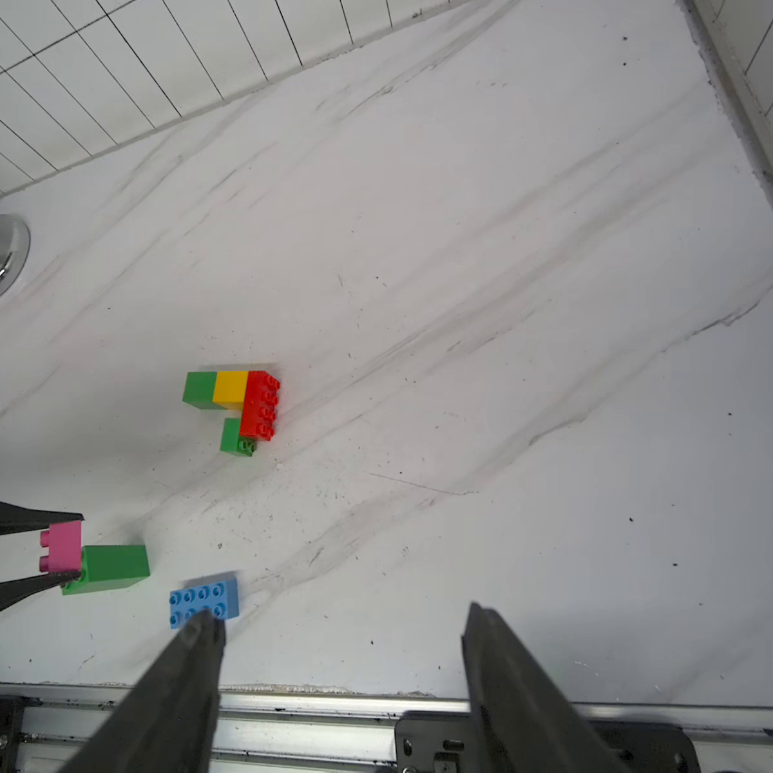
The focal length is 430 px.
Up or down in the image: which way must the long red brick at pixel (259, 404) move to reach the loose green brick at pixel (111, 569)?
Down.
If the gripper were moved to the right, would it end up farther from the loose green brick at pixel (111, 569)?
Yes.
Measured against the long red brick at pixel (259, 404), does the loose green brick at pixel (111, 569) sit left or right in the frame?
Left.
